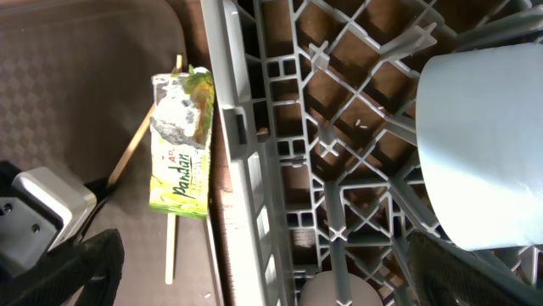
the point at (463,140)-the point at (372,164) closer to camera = the point at (463,140)
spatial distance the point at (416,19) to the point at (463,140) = 13.1 cm
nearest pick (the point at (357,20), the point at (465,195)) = the point at (465,195)
